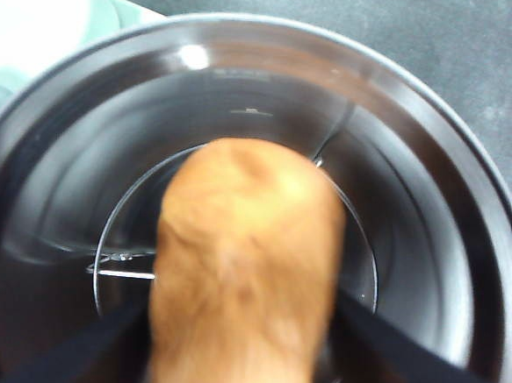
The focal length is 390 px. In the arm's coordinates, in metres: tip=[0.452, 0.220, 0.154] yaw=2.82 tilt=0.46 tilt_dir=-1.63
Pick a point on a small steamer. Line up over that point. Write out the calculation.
Small steamer: pixel (442, 213)
Going straight down, the gripper lands at: (241, 296)
Offset right in the image ≈ 0.055 m
Offset up in the image ≈ 0.026 m
Image right, in the arm's axes = (cos(yaw), sin(yaw)) = (cos(2.82), sin(2.82)) = (-0.949, 0.316)
Image up, in the arm's axes = (-sin(yaw), cos(yaw)) = (-0.316, -0.949)
Move = offset right × image right + offset up × image up = 0.055 × (-0.949, 0.316) + 0.026 × (-0.316, -0.949) = (-0.060, -0.007) m
Target = tip + move = (0.452, 0.220) + (-0.060, -0.007) = (0.392, 0.213) m
Distance to move = √((-0.060)² + (-0.007)²) = 0.060 m
Lined up already (within 0.02 m)? 0.060 ≥ 0.02, so no
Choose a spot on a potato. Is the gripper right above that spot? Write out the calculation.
Potato: pixel (244, 273)
Going straight down, the gripper lands at: (241, 296)
Offset right in the image ≈ 0.005 m
Offset up in the image ≈ 0.011 m
Image right, in the arm's axes = (cos(yaw), sin(yaw)) = (cos(2.82), sin(2.82)) = (-0.949, 0.316)
Image up, in the arm's axes = (-sin(yaw), cos(yaw)) = (-0.316, -0.949)
Move = offset right × image right + offset up × image up = 0.005 × (-0.949, 0.316) + 0.011 × (-0.316, -0.949) = (-0.008, -0.009) m
Target = tip + move = (0.452, 0.220) + (-0.008, -0.009) = (0.444, 0.211) m
Distance to move = √((-0.008)² + (-0.009)²) = 0.012 m
Lined up (within 0.02 m)? 0.012 < 0.02, so yes
